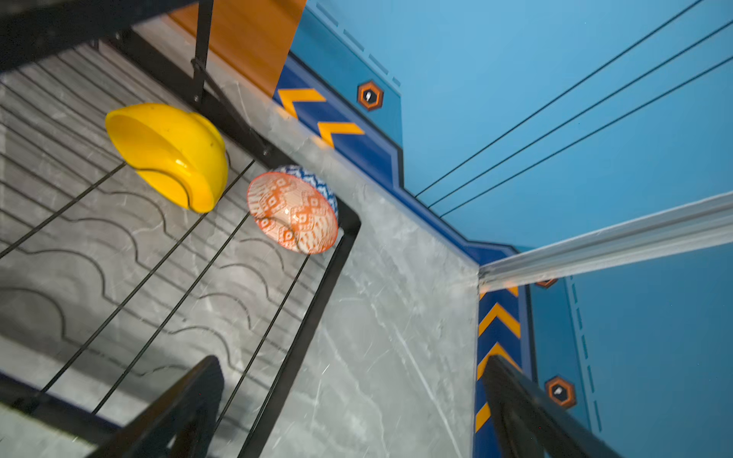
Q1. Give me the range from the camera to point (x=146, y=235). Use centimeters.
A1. Looks like 27.8cm.

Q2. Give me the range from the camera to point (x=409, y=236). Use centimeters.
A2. Looks like 50.0cm.

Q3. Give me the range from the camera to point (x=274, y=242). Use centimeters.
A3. Looks like 34.8cm.

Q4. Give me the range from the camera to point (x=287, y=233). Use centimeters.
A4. Looks like 35.6cm.

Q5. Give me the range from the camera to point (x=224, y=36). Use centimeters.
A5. Looks like 40.7cm.

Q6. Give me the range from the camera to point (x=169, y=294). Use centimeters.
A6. Looks like 27.1cm.

